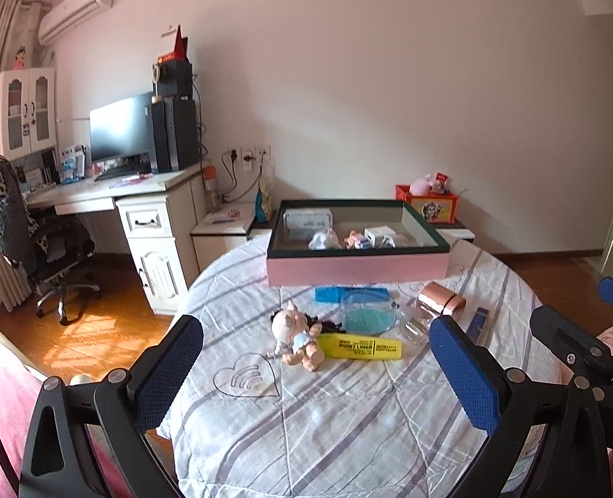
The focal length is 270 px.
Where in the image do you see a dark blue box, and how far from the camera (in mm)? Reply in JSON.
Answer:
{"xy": [479, 323], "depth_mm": 285}

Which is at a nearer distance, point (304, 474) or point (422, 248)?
point (304, 474)

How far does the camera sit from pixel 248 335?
308 millimetres

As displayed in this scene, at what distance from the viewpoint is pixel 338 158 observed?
1.49 metres

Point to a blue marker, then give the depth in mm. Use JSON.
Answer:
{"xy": [351, 293], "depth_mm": 353}

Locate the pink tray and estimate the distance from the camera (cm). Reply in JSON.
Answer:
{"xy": [356, 268], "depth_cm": 39.3}

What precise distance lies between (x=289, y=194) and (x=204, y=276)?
1.22 metres

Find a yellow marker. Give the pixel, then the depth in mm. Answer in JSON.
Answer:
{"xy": [361, 346], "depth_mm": 273}

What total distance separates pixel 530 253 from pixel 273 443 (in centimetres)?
244.4

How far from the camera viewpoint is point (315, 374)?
0.26m

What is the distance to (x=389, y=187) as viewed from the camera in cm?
155.1

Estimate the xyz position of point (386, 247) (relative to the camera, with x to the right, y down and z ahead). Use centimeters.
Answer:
(11.4, -0.1, 38.3)

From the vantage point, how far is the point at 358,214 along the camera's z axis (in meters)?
0.60

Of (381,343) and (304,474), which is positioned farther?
(381,343)

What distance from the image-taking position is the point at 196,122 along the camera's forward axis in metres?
1.33

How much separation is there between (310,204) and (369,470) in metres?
0.51

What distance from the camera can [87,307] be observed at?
133.9 cm

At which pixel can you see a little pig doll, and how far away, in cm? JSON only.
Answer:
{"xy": [296, 337], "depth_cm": 27.2}

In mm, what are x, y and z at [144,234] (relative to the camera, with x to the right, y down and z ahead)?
(-756, -59, 1122)

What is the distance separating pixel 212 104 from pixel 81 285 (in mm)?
1466

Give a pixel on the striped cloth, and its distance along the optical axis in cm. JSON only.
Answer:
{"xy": [320, 443], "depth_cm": 18.6}

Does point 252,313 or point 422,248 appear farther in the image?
point 422,248

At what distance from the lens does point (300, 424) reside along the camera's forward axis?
205mm
